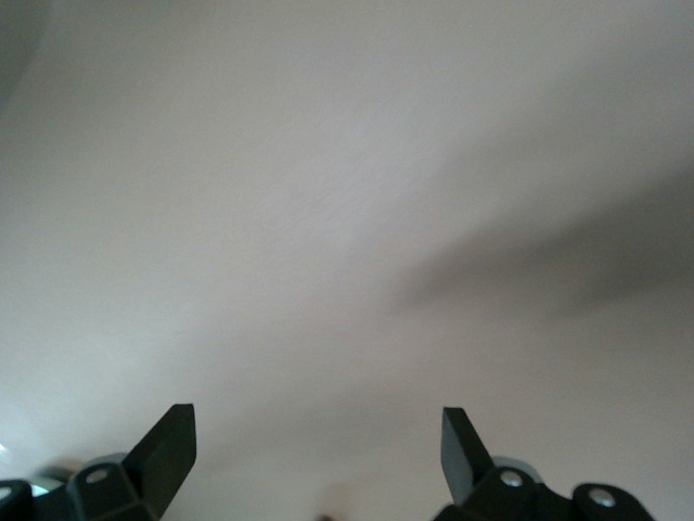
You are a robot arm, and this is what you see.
Question: Tell me if the spot at pixel [348, 443] is nearer to the camera than 10 inches.
Answer: No

Question: Please report the distance between the lens and the spot at pixel [167, 217].
Answer: Approx. 12.5 inches

Question: Which sits in front relative to the camera, the spot at pixel [593, 256] or the spot at pixel [218, 433]?
Answer: The spot at pixel [593, 256]

